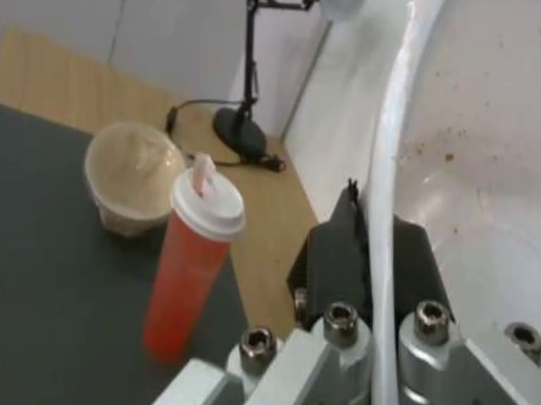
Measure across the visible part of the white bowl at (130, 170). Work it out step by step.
Real size ≈ 18.1 cm
Endpoints: (110, 230), (147, 125)
Size in the image = sqrt((147 - 110)^2 + (230 - 125)^2) = 111 px
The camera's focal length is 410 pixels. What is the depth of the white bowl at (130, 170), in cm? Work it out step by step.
Distance from the camera = focal length * real size / size in the image = 410 * 18.1 / 111 = 66.9 cm
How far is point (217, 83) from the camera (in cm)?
150.8
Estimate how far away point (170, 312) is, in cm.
50.6
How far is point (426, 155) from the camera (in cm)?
19.0
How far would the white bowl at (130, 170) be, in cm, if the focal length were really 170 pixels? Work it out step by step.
Distance from the camera = focal length * real size / size in the image = 170 * 18.1 / 111 = 27.7 cm
